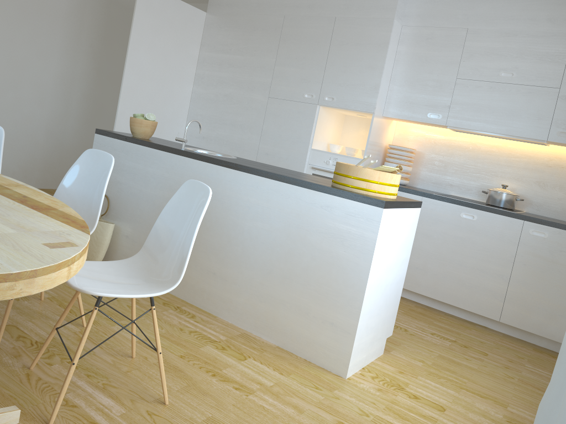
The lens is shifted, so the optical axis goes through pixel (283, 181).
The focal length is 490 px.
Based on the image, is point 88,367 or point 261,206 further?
point 261,206

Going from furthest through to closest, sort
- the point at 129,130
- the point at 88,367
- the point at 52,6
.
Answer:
the point at 52,6, the point at 129,130, the point at 88,367

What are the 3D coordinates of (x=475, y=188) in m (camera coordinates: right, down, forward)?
(1.77, 0.07, 4.50)

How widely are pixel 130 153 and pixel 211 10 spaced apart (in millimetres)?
2712

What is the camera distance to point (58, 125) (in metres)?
5.88

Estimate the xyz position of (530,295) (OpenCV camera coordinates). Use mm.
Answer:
(1865, 864, 3689)

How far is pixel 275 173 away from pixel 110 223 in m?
1.46

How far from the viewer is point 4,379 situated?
76.4 inches

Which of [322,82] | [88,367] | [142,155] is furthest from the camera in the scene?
[322,82]

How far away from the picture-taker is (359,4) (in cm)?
456

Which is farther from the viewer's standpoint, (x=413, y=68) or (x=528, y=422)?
(x=413, y=68)

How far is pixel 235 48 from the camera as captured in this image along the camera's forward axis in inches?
211

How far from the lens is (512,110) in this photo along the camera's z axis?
3991 millimetres

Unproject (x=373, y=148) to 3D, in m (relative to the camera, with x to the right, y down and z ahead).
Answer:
(0.85, -0.30, 4.59)

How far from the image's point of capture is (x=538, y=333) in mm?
3647

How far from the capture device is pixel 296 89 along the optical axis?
16.1 feet

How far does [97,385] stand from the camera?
6.66ft

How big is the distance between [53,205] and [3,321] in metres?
0.71

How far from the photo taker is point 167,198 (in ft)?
10.8

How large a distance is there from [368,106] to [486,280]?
5.86 ft

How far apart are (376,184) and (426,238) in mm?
1728

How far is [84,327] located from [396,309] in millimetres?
1778
